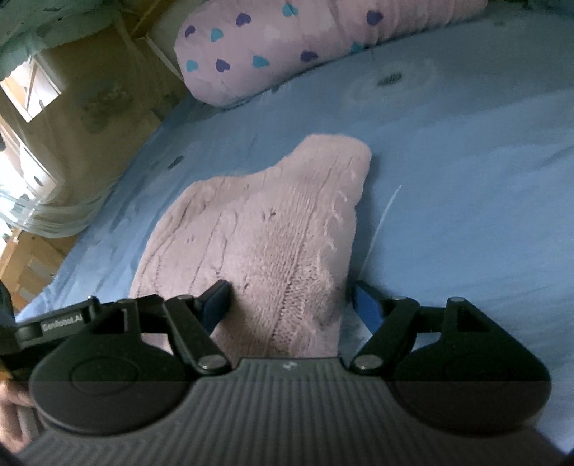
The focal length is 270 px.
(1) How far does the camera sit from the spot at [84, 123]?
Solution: 0.821 m
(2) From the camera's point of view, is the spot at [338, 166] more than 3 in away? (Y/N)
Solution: Y
